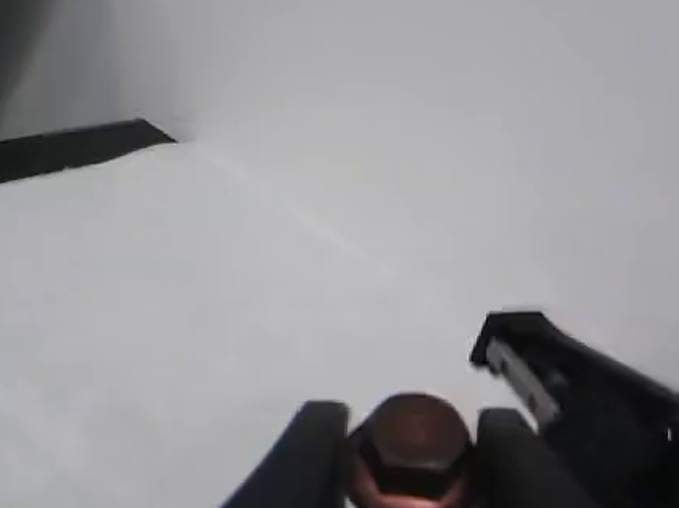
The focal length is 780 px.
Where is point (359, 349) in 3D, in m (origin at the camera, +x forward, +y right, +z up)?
(0.628, 0.016, -0.076)

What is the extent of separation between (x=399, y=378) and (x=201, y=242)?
20.4cm

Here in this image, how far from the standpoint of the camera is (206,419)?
1.659ft

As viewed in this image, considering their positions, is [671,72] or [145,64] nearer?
[671,72]

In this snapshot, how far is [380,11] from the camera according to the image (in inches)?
26.33

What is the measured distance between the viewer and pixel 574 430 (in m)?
0.17

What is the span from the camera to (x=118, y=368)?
20.40 inches

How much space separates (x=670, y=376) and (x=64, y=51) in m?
0.69

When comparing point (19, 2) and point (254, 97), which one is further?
point (19, 2)

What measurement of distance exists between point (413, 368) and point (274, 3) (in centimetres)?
35.2

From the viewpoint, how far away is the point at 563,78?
605 millimetres

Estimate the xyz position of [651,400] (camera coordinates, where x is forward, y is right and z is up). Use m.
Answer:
(0.175, 0.071, -0.033)

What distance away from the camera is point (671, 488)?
0.540 ft

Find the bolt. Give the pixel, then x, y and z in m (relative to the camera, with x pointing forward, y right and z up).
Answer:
(408, 457), at (0.104, 0.009, -0.027)

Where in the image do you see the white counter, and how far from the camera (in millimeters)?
(131,269), 609 millimeters

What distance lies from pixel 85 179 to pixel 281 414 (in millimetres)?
294

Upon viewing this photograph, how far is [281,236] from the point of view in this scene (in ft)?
2.41

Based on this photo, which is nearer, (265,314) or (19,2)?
(265,314)

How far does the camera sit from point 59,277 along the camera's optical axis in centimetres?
57.3
